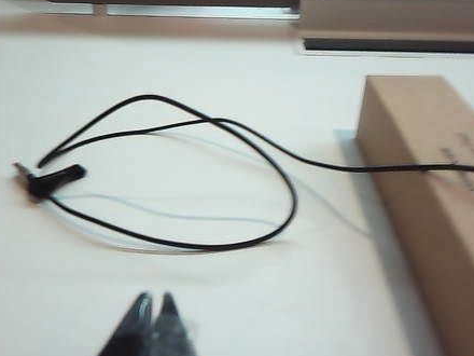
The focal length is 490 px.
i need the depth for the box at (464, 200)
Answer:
From the look of it, the box at (464, 200) is 0.278 m from the camera.
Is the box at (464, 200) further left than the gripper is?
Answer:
no
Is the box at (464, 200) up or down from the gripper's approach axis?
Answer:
To aim directly at the box at (464, 200), the end effector must shift, in its own frame, down.
